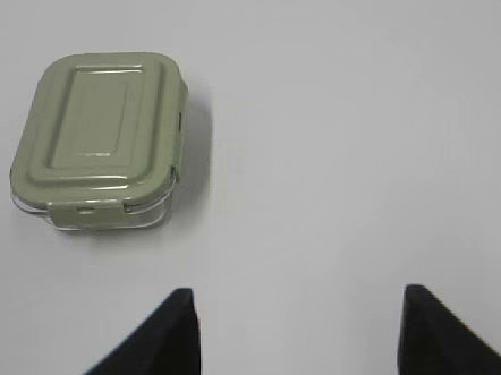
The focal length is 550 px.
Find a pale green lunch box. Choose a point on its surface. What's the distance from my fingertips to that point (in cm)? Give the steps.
Where the fingertips would meet: pixel (296, 325), depth ≈ 12.1 cm
Pale green lunch box: pixel (96, 165), depth ≈ 34.6 cm
Forward = object depth - fingertip depth = 34.6 - 12.1 = 22.5 cm
Right of the fingertips ≈ -12.6 cm
Down from the fingertips ≈ -5.2 cm
Total distance = √(forward² + right² + down²) = √(22.5² + (-12.6)² + (-5.2)²) = 26.3 cm
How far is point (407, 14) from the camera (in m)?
0.547
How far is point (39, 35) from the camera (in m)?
0.505
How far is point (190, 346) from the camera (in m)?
0.108
